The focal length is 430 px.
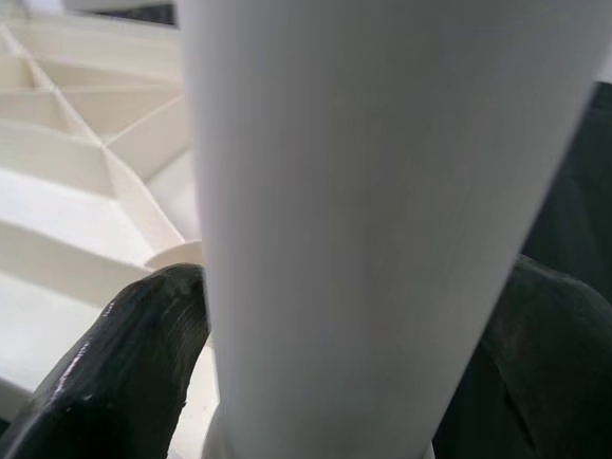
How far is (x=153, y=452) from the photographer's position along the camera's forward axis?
61 mm

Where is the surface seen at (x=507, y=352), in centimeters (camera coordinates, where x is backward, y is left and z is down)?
(-7.4, -3.5, 2.1)

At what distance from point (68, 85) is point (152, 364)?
1.068 ft

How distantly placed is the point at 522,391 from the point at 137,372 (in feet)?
0.202

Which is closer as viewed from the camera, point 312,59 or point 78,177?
point 312,59

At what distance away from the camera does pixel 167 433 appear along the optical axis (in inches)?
2.54

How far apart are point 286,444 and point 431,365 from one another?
26 millimetres

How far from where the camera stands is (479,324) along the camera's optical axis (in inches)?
2.51

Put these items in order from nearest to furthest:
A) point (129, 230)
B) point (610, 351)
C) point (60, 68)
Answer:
1. point (610, 351)
2. point (129, 230)
3. point (60, 68)

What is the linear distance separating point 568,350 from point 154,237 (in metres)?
0.175

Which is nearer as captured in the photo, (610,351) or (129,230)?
(610,351)

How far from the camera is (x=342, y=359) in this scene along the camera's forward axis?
0.056 m

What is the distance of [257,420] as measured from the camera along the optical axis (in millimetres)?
67

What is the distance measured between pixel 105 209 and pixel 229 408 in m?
0.182

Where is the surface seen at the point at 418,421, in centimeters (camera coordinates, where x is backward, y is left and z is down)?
(-7.0, -1.8, 3.2)

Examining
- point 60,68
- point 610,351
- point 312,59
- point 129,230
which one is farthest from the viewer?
point 60,68

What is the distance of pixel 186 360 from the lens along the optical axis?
7.2cm

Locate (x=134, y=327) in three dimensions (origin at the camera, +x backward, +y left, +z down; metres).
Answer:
(-0.064, 0.026, 0.015)

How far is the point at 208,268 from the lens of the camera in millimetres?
62

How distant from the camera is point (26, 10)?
443mm

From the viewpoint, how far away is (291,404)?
0.062 m
